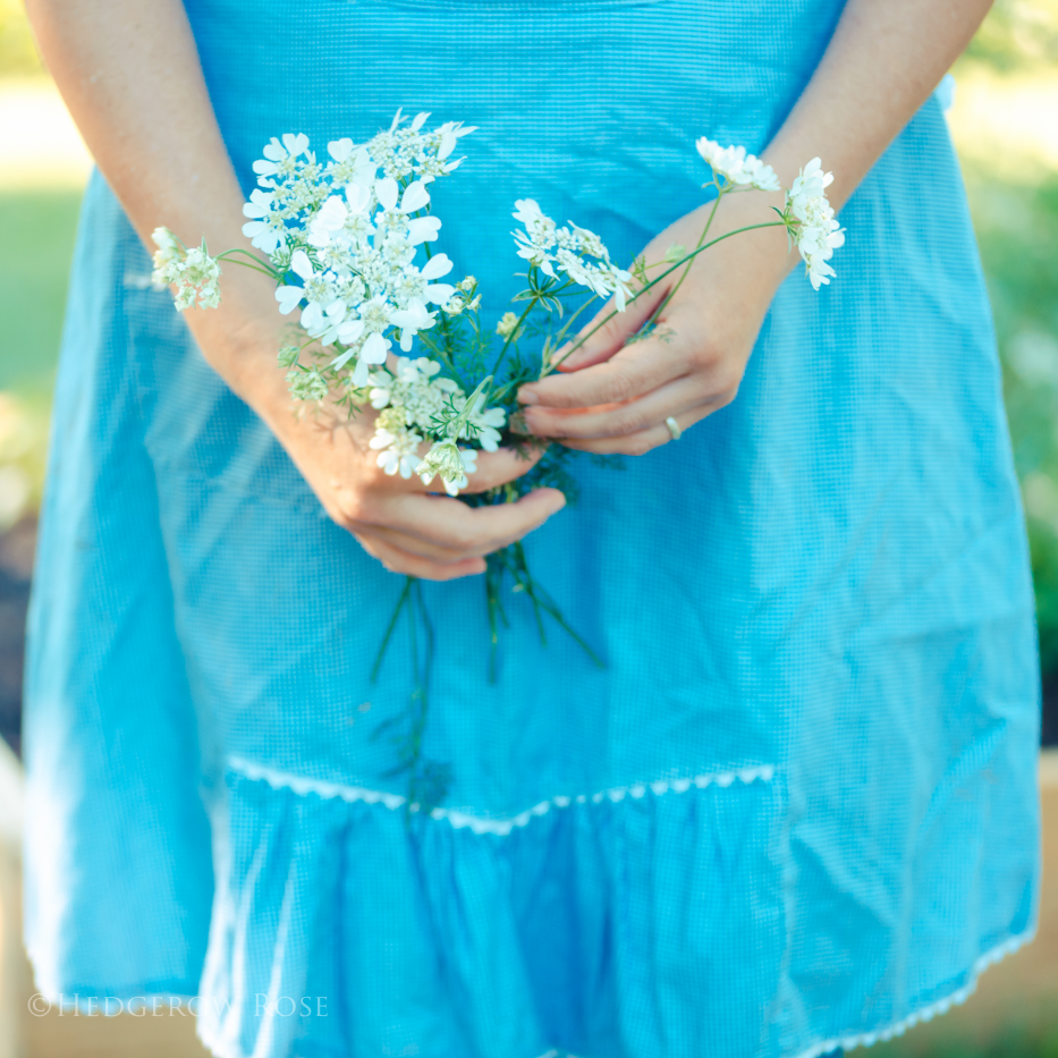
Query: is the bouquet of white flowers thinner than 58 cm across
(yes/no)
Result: Yes.
